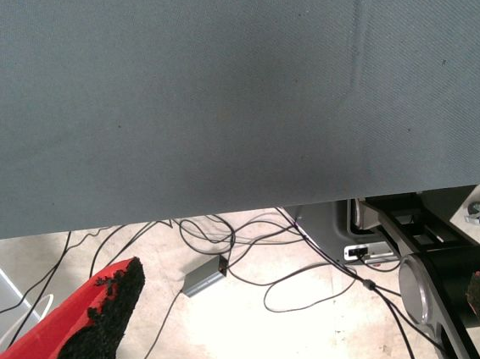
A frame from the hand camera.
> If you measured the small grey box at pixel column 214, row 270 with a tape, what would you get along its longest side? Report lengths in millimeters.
Approximately 222 millimeters
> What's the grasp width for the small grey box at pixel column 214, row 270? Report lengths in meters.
Approximately 0.094 meters
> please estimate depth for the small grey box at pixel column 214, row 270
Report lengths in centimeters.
Approximately 134.6 centimeters
